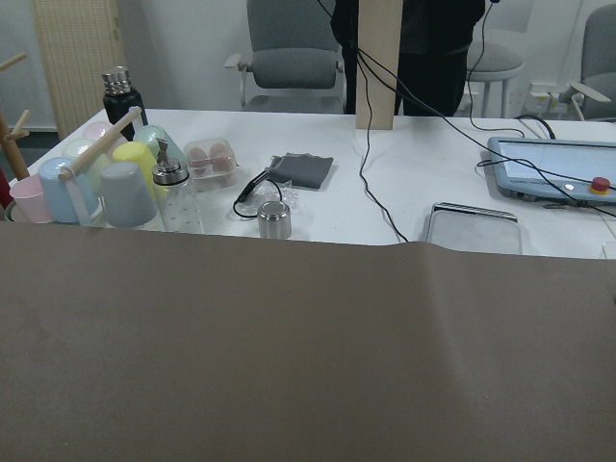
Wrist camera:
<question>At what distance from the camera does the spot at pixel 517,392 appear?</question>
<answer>41.7 centimeters</answer>
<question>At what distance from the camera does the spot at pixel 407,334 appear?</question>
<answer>47.6 centimeters</answer>
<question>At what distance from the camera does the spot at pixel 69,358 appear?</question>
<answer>46.2 centimeters</answer>
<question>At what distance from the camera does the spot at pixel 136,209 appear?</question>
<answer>67.6 centimeters</answer>
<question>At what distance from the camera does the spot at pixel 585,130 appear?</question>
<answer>107.6 centimeters</answer>
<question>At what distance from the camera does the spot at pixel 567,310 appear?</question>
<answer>49.7 centimeters</answer>
